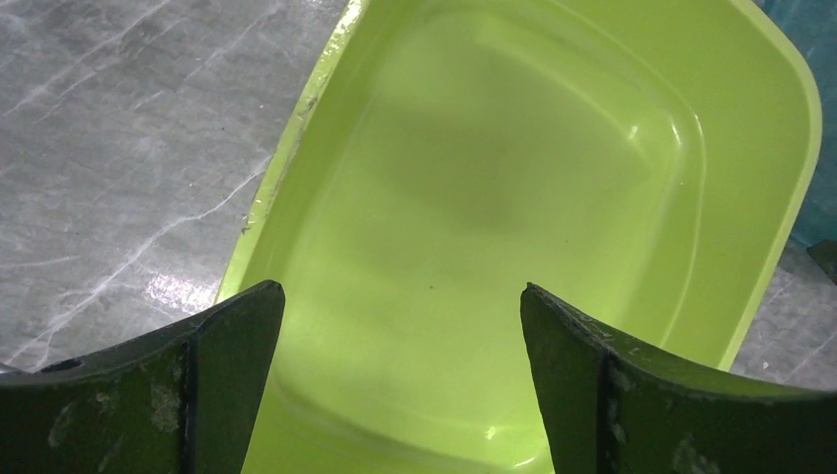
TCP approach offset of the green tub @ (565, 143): 16.2 cm
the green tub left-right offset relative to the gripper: 10.9 cm right
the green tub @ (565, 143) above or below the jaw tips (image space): above
